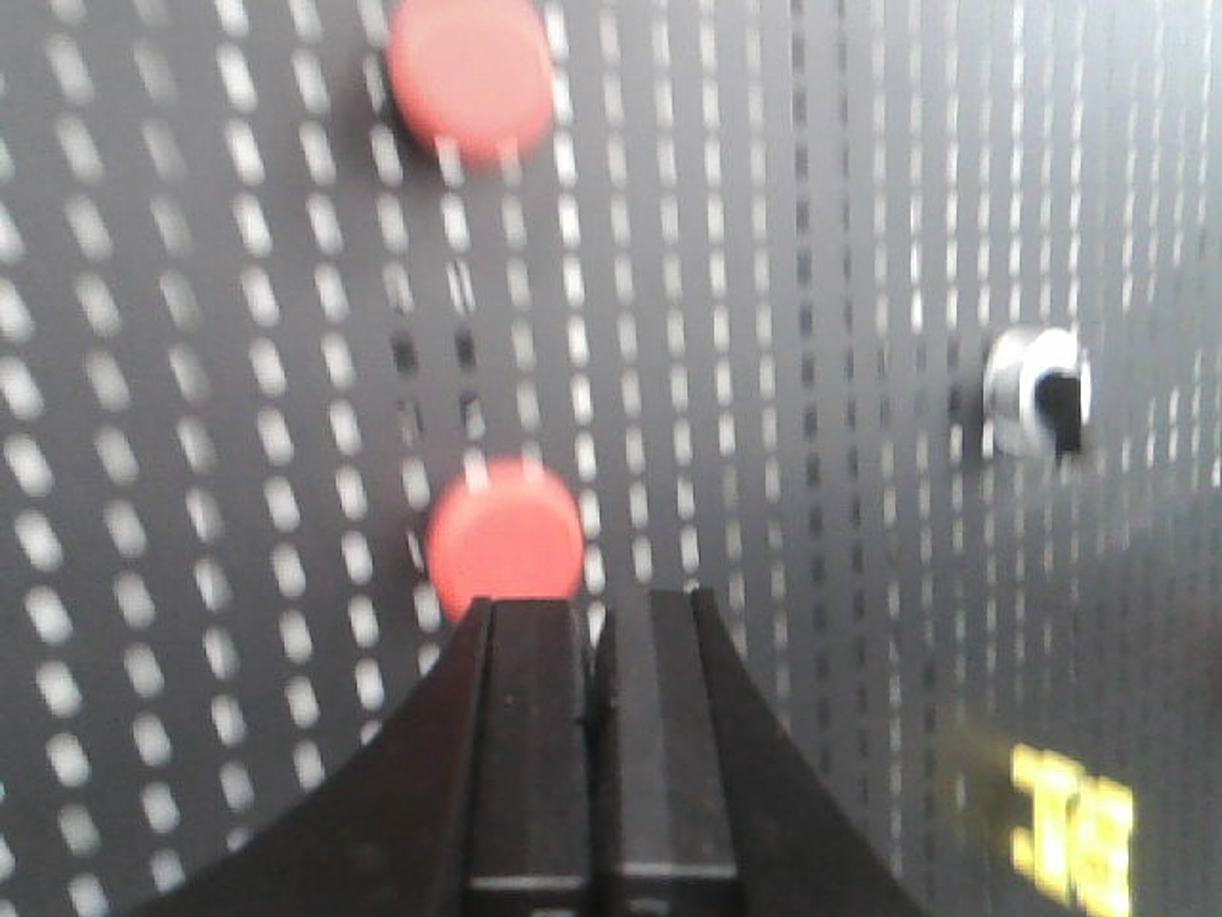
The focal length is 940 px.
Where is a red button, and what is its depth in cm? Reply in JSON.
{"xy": [468, 62], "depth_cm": 20.6}
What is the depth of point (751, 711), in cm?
9.0
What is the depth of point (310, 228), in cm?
21.7
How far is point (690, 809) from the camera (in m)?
0.075
